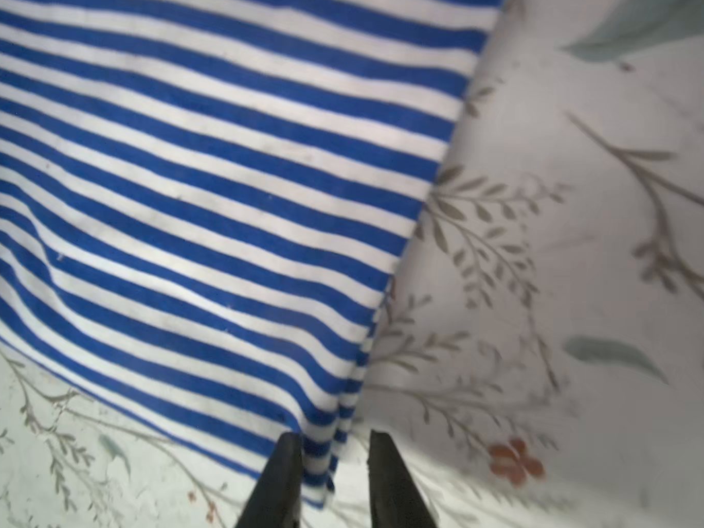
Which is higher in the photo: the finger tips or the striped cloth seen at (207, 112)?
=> In the photo, the striped cloth seen at (207, 112) appears higher than the finger tips.
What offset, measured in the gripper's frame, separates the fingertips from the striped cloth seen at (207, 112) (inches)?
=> Go 1.3 inches to the left, 3.1 inches up and 1.5 inches forward.
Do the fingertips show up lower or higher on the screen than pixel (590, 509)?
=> The fingertips are higher in the 2D image.
